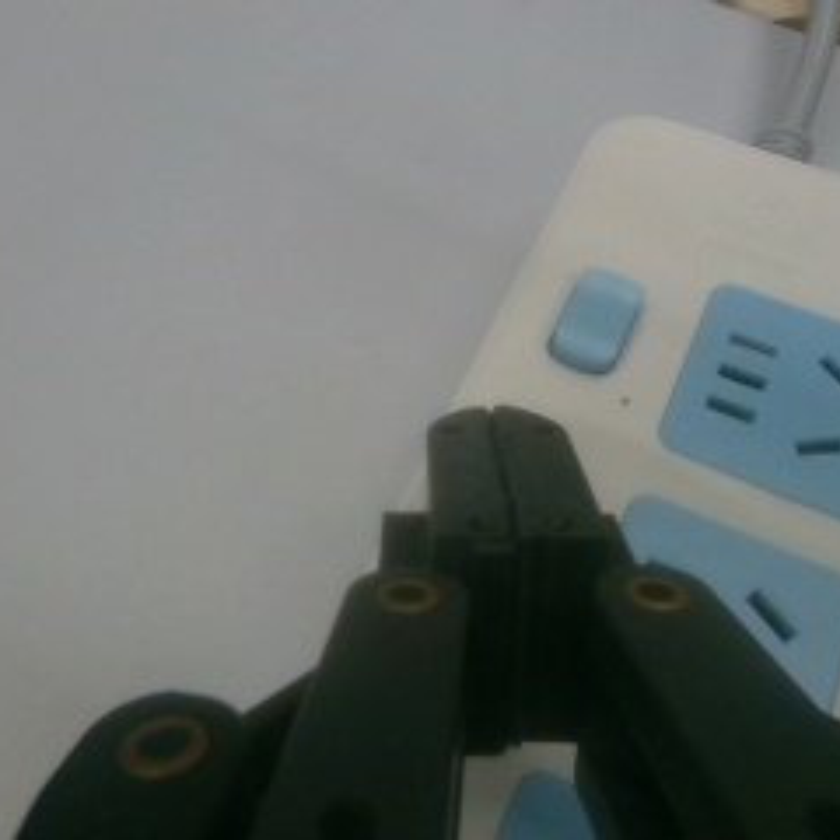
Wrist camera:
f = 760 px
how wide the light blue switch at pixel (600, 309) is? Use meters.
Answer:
0.011 meters
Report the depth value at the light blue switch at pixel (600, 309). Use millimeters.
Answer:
131 millimeters
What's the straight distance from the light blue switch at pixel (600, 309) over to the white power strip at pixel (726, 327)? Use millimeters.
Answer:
21 millimeters
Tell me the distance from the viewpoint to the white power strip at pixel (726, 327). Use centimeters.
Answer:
12.9 centimeters
